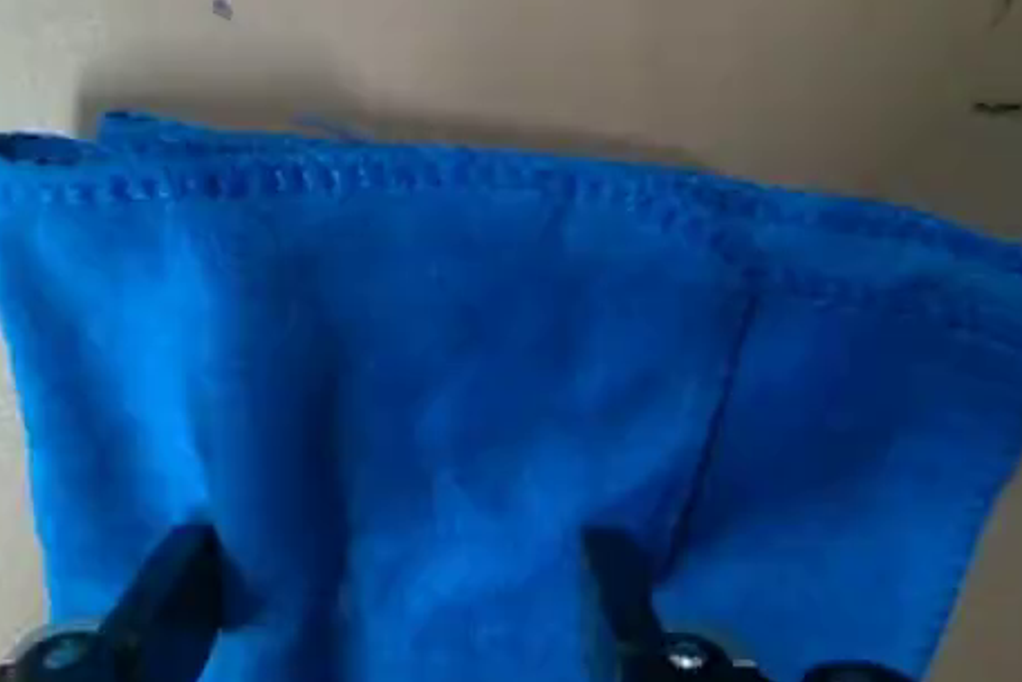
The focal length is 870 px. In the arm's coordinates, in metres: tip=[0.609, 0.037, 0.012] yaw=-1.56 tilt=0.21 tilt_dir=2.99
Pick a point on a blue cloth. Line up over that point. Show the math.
Blue cloth: pixel (409, 364)
Going straight down, the gripper lands at: (401, 554)
Offset right in the image: about 0.002 m
Offset up in the image: about 0.040 m
Image right, in the arm's axes = (cos(yaw), sin(yaw)) = (cos(-1.56), sin(-1.56)) = (0.011, -1.000)
Image up, in the arm's axes = (-sin(yaw), cos(yaw)) = (1.000, 0.011)
Move = offset right * image right + offset up * image up = 0.002 * (0.011, -1.000) + 0.040 * (1.000, 0.011) = (0.040, -0.002) m
Target = tip + move = (0.609, 0.037) + (0.040, -0.002) = (0.649, 0.035) m
Distance to move = sqrt(0.040^2 + (-0.002)^2) = 0.040 m
Lined up already (within 0.02 m)? 0.040 >= 0.02, so no
